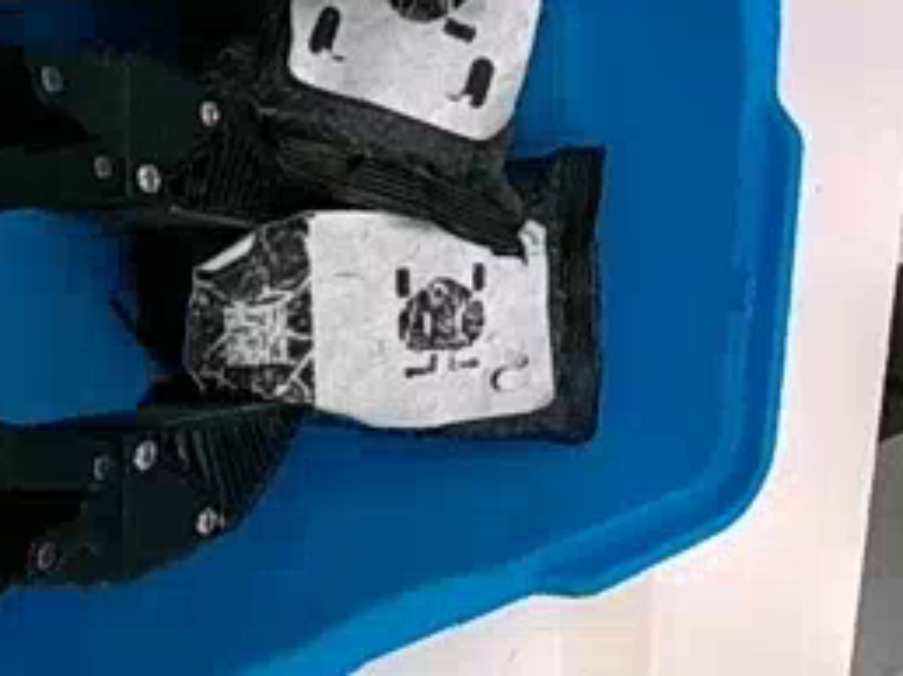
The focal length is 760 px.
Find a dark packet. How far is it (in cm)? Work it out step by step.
Location: (365, 316)
Endpoints: (191, 290), (597, 296)
Apparent span = sqrt((597 - 191)^2 + (296 - 290)^2) = 406 px
Physical span ≈ 10.7 cm
Distance = focal length * physical span / apparent span = 760 * 10.7 / 406 = 20.0 cm
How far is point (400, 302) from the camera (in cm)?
18.9
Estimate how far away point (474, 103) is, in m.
0.188
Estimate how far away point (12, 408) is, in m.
0.182
